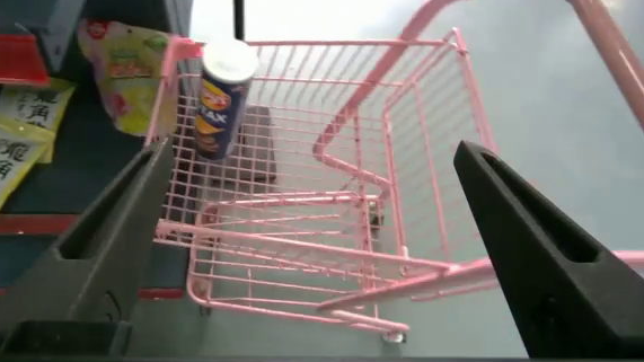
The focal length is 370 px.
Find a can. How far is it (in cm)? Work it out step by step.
Location: (229, 55)
Edges: (198, 97), (245, 102)
Size in pixels = √((245 − 198)² + (102 − 97)²) = 47 px
Real size ≈ 6.1 cm
Distance from the camera = focal length × real size ÷ size in pixels = 370 × 6.1 ÷ 47 = 48.0 cm
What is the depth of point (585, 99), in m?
1.65
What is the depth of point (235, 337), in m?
1.05
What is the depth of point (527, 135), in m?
1.53
